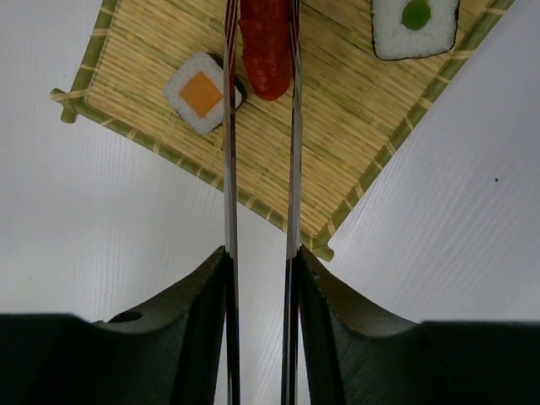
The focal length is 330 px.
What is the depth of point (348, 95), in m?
0.21
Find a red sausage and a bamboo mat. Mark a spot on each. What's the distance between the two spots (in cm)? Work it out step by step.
Red sausage: pixel (267, 51), depth ≈ 18.1 cm
Bamboo mat: pixel (355, 143), depth ≈ 22.1 cm
Offset across the image ≈ 7.3 cm
Depth offset = 22.1 - 18.1 = 4.0 cm
Total distance = sqrt(offset across the image^2 + depth offset^2) = sqrt(7.3^2 + 4.0^2) = 8.3 cm
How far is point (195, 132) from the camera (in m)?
0.24
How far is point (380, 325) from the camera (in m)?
0.07
